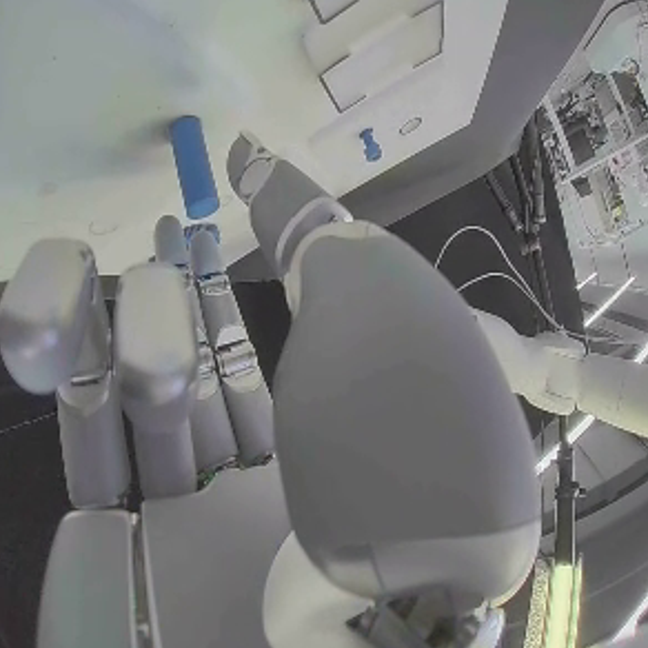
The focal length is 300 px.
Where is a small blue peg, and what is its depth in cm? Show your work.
Location: (194, 167)
Edges: (182, 116), (205, 218)
Size in the image = sqrt((205 - 182)^2 + (218 - 116)^2) = 105 px
Physical size: about 4.4 cm
Depth = focal length * physical size / size in the image = 300 * 4.4 / 105 = 12.6 cm
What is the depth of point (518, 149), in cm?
57.5
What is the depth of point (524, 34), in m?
0.164
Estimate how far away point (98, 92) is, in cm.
10.0
